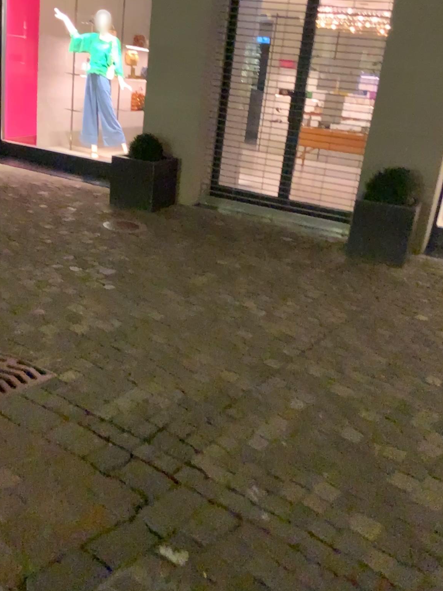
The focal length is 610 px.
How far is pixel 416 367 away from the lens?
3311mm

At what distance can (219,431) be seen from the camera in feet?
8.38

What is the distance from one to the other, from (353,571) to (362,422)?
90cm

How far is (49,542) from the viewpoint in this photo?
1.85 metres

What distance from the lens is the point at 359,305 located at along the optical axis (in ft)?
13.6

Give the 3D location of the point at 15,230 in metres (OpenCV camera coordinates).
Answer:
(-1.64, -0.52, 4.79)

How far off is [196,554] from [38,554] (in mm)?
462

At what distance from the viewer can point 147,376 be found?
9.58ft

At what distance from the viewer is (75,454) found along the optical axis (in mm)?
2285

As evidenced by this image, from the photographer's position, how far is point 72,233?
4872mm

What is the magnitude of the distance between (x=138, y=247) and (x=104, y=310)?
121 centimetres

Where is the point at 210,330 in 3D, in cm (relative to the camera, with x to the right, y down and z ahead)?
(-6, 20, 349)

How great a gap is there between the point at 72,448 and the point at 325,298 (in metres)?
2.31

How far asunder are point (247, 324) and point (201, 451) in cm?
131

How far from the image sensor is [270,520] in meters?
2.08

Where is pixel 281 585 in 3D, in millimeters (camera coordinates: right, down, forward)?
(174, 835, 1803)

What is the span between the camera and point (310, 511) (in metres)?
2.15
